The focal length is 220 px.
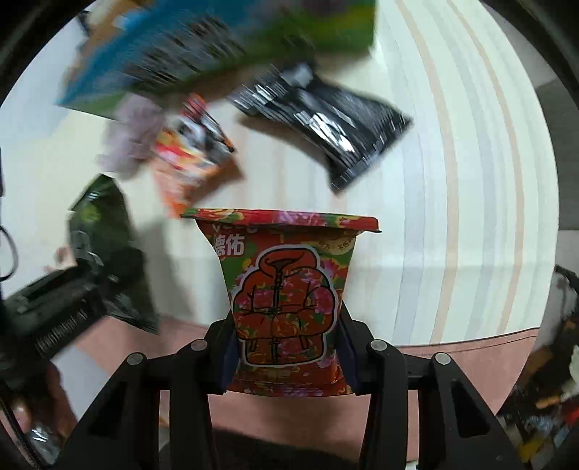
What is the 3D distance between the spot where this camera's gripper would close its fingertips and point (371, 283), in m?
0.068

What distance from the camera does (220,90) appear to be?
0.575 feet

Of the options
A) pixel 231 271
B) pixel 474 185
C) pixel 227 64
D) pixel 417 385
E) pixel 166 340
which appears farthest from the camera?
pixel 166 340

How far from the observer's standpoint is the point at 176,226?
203 millimetres

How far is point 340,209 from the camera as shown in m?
0.160

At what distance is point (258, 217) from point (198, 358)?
57 mm

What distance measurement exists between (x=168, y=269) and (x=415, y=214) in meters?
0.236

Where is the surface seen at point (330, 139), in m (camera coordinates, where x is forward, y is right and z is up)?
(0.154, 0.031, 0.079)

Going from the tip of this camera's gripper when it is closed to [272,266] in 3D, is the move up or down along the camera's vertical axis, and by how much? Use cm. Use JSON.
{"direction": "up", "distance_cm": 2.8}

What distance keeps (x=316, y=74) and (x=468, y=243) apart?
18.8 centimetres

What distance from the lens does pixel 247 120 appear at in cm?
17.1

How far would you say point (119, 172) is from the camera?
223mm

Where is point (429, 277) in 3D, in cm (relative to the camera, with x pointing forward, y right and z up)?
(14.7, 10.8, -2.5)

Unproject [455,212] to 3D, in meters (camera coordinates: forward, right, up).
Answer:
(0.136, 0.127, 0.024)

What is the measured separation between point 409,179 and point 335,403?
21.8 cm

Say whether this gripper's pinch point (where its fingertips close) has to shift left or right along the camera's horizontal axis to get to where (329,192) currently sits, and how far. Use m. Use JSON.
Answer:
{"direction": "right", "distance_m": 0.028}

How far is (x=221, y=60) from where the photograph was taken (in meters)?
0.157

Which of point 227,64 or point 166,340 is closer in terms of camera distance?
point 227,64

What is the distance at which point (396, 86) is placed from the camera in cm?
13.4

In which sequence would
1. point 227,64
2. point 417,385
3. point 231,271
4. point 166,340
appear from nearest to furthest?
point 417,385 → point 231,271 → point 227,64 → point 166,340

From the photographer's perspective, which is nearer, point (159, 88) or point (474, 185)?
point (474, 185)

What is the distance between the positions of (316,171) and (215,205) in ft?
0.301

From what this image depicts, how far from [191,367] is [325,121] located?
0.176 meters

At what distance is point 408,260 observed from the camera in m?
0.150

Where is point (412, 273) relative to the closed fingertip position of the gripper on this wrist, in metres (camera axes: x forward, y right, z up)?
(0.021, 0.092, 0.015)

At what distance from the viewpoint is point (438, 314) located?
0.484 feet

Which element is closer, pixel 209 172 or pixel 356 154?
pixel 356 154
